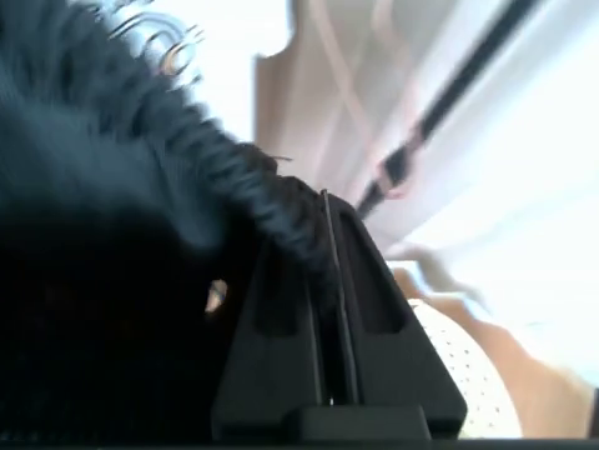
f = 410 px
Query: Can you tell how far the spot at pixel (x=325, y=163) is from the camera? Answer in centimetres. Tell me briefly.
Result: The spot at pixel (x=325, y=163) has a depth from the camera of 107.6 centimetres.
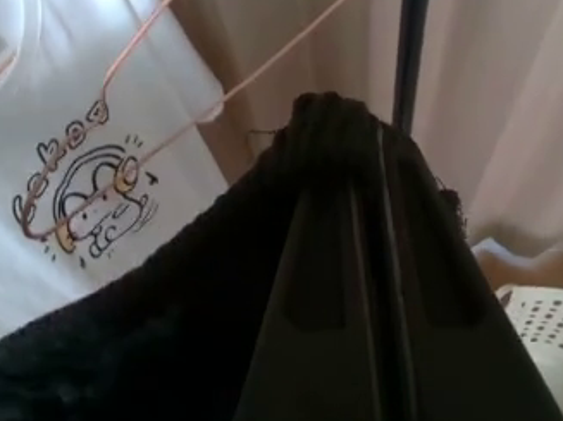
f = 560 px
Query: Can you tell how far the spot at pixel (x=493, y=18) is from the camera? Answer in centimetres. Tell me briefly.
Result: The spot at pixel (x=493, y=18) has a depth from the camera of 75.2 centimetres.
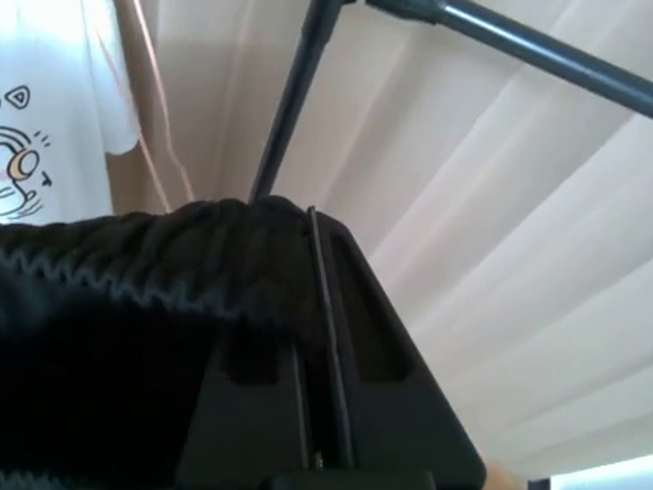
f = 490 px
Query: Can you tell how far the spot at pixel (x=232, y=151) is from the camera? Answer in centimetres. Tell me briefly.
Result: The spot at pixel (x=232, y=151) has a depth from the camera of 87.4 centimetres.
